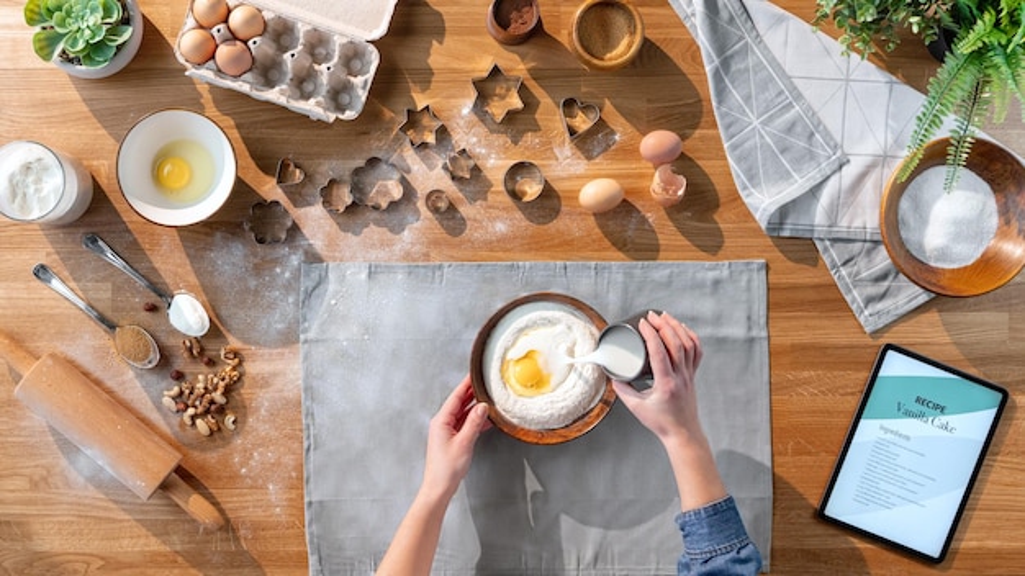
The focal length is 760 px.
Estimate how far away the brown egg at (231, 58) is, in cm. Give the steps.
Edges: (213, 59), (253, 59)
Real size across the view ~ 5.8 cm
Size in the image = 253 - 213 = 40 px
Distance = focal length * real size / size in the image = 760 * 5.8 / 40 = 110.2 cm
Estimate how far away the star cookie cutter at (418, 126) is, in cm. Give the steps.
Edges: (399, 126), (442, 126)
Real size across the view ~ 6.8 cm
Size in the image = 442 - 399 = 43 px
Distance = focal length * real size / size in the image = 760 * 6.8 / 43 = 120.2 cm
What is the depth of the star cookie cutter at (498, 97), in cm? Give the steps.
Edges: (489, 69), (521, 110)
Real size across the view ~ 8.3 cm
Size in the image = sqrt((521 - 489)**2 + (110 - 69)**2) = 52 px
Distance = focal length * real size / size in the image = 760 * 8.3 / 52 = 121.3 cm
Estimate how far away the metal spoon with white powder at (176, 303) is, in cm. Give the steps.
Edges: (92, 233), (204, 335)
Real size across the view ~ 23.5 cm
Size in the image = sqrt((204 - 92)**2 + (335 - 233)**2) = 151 px
Distance = focal length * real size / size in the image = 760 * 23.5 / 151 = 118.3 cm
